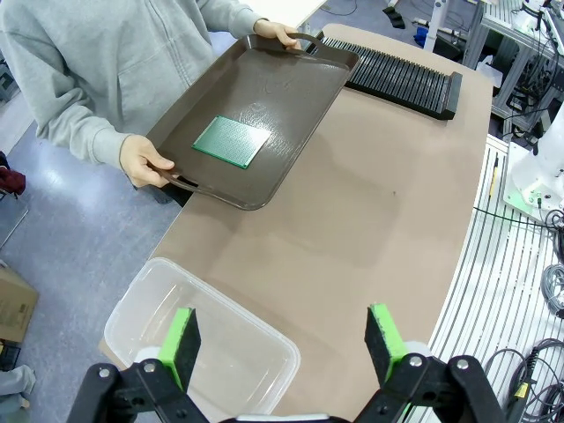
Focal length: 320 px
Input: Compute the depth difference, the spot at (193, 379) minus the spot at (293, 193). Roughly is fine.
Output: -14 cm
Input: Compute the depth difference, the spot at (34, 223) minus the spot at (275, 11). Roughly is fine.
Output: 72 cm
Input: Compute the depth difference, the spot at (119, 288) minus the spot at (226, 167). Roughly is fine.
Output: 97 cm
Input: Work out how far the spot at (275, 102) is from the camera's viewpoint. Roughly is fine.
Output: 59 cm
